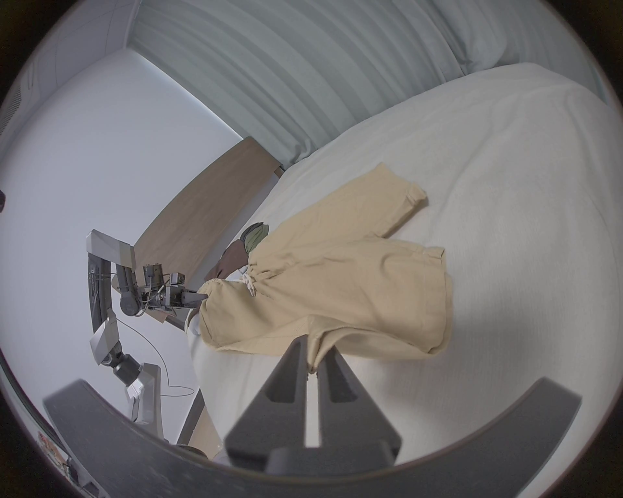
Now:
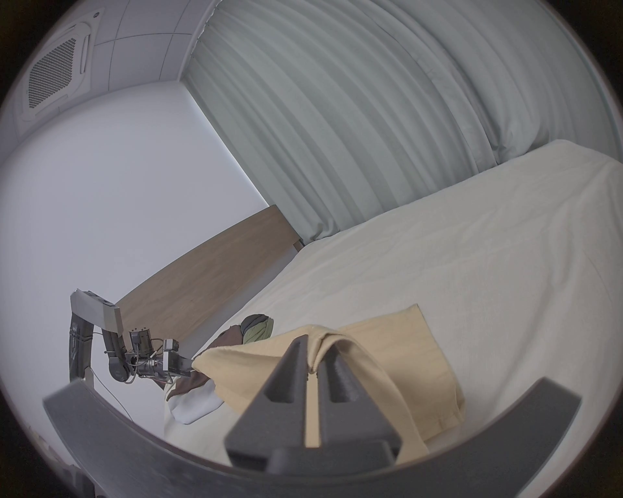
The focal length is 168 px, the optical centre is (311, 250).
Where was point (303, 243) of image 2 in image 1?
[283, 168]
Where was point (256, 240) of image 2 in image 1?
[237, 172]
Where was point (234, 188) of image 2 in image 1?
[206, 128]
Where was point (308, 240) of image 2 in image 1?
[287, 164]
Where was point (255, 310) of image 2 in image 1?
[250, 224]
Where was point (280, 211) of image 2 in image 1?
[255, 141]
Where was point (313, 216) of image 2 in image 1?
[290, 139]
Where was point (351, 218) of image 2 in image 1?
[326, 134]
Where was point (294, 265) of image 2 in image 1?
[279, 186]
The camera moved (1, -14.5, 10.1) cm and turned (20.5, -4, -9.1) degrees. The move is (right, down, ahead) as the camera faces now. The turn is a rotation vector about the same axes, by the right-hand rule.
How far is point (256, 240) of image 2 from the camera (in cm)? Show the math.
Same point in image 1: (237, 172)
Lens distortion: too large to triangulate
Estimated depth ~ 123.7 cm
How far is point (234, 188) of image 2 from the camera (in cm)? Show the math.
Same point in image 1: (206, 128)
Lens distortion: too large to triangulate
Estimated depth ~ 130.6 cm
